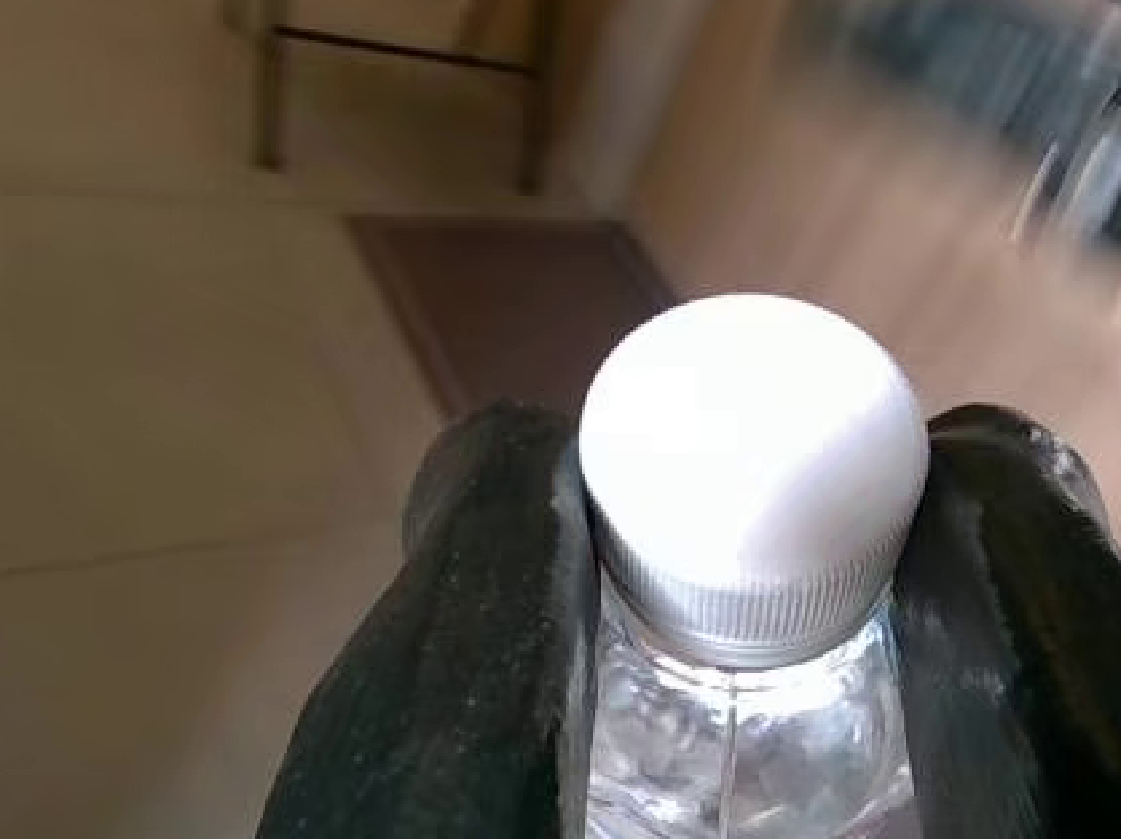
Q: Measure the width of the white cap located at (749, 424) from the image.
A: 2.6 centimeters
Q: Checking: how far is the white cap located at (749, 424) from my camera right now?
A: 8.5 centimeters
